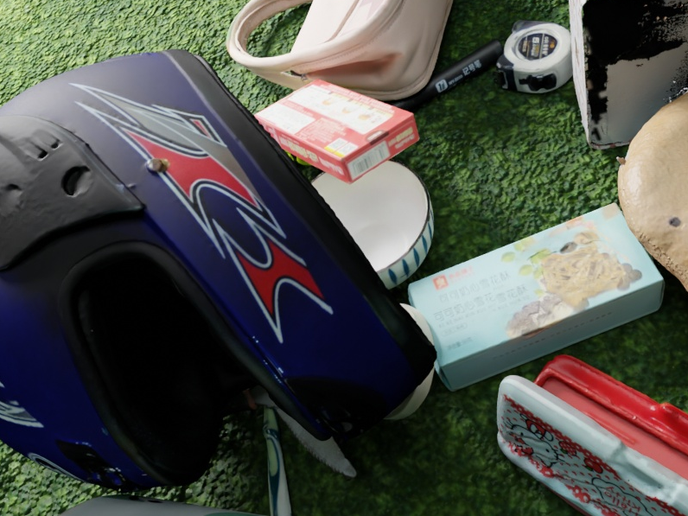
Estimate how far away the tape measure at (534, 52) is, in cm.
72.8
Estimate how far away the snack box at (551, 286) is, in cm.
59.1
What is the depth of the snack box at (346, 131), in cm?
68.1
